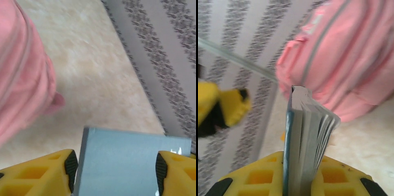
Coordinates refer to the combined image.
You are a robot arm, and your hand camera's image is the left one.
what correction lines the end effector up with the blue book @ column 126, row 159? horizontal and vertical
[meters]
Aligning the claw with the blue book @ column 126, row 159 in the gripper frame takes 0.009 metres right and 0.068 metres down.
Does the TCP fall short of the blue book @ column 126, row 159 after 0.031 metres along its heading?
Yes.
